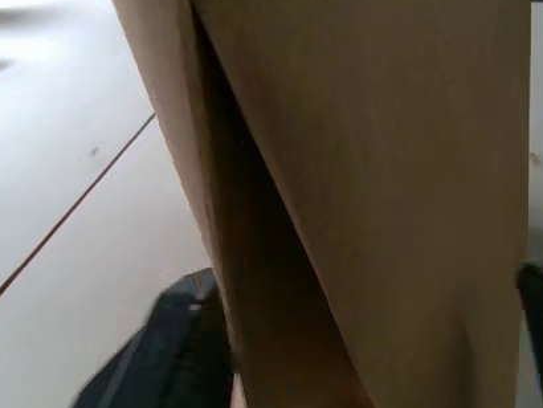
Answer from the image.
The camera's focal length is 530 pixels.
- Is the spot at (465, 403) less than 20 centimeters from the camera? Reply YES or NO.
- YES.
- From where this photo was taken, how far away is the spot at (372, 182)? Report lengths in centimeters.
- Roughly 6.8 centimeters.
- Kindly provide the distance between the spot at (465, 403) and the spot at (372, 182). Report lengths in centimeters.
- Approximately 5.3 centimeters.
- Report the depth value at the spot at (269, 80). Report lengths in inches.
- Close to 2.2 inches.
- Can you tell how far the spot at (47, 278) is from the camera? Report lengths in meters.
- Roughly 0.232 meters from the viewpoint.
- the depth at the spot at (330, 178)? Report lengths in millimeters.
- About 62 millimeters from the camera.
